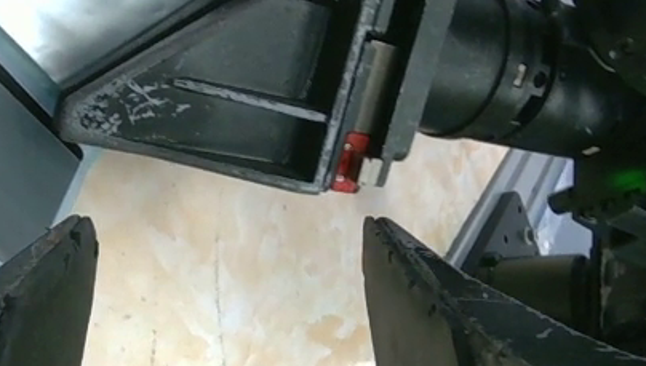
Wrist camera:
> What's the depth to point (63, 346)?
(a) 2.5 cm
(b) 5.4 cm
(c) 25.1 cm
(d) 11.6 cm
(d) 11.6 cm
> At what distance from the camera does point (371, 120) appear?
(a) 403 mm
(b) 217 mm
(b) 217 mm
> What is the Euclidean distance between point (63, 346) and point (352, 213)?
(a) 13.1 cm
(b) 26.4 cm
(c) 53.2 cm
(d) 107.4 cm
(b) 26.4 cm
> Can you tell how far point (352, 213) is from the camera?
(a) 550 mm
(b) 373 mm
(b) 373 mm
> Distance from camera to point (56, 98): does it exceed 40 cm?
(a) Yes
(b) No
(b) No
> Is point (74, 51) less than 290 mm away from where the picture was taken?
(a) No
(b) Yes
(b) Yes
